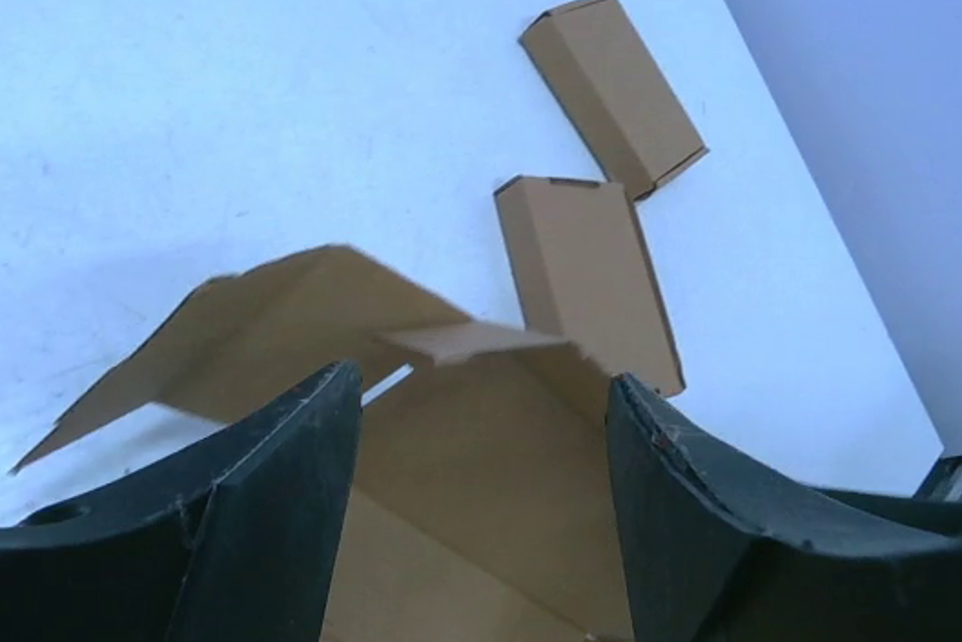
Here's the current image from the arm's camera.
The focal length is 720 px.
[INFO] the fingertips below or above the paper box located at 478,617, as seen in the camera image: above
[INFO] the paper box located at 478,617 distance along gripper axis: 1.0 cm
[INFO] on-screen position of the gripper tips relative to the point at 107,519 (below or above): above
